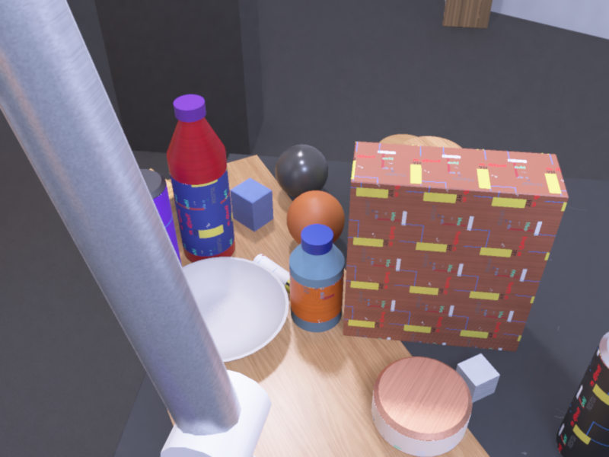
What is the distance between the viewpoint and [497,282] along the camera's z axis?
570mm

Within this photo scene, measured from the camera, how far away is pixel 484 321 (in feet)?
1.983

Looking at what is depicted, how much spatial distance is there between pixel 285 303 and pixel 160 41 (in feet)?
4.789

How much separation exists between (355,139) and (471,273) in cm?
169.1

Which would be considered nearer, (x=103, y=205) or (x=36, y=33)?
(x=36, y=33)

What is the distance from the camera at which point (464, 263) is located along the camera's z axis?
55.9cm

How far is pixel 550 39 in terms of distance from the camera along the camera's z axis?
2.811m

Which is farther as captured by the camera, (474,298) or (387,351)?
(387,351)

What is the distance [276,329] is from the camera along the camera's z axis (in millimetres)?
619

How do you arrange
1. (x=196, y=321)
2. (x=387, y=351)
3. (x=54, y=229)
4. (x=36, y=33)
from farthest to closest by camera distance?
(x=54, y=229)
(x=387, y=351)
(x=196, y=321)
(x=36, y=33)

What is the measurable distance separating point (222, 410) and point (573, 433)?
0.301 meters

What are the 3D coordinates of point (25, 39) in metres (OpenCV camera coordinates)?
(-0.107, -0.072, 0.244)

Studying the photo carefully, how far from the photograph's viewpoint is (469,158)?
21.25 inches

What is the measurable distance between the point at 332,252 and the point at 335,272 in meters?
0.019

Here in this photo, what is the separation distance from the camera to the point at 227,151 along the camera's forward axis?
2.124 metres

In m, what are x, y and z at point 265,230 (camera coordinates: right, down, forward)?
(-0.047, 0.002, 0.767)

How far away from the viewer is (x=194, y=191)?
0.651 metres
